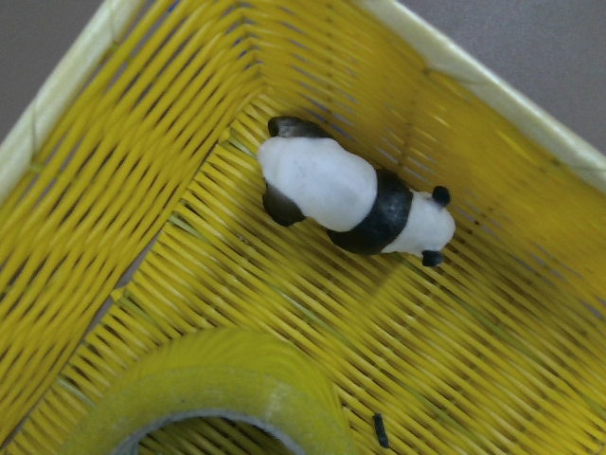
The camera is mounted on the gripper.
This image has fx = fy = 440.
Would you say the spot at <31, 177> or the spot at <137, 341> is farther from the camera?
Answer: The spot at <137, 341>, I'd say.
So how far away from us is the spot at <163, 323> in this picture in centimetres? A rough figure will do.
Answer: It's roughly 19cm from the lens.
is the spot at <342, 143> further away than 44cm from cam
Answer: No.
For this image, determine the depth of the spot at <568, 67>. Report lengths in centimetres. A rough figure will do.
Answer: Somewhere near 21cm.
The spot at <42, 235>: less than 6cm from camera?
Answer: No.
From where this photo was taken, how far away is the spot at <208, 378> in centimetres? A rough figure will do.
Answer: The spot at <208, 378> sits about 15cm away.
How long would a straight line from the spot at <342, 143> to the spot at <163, 323> be in centimetres? A rough figure will do.
Answer: The distance is about 11cm.
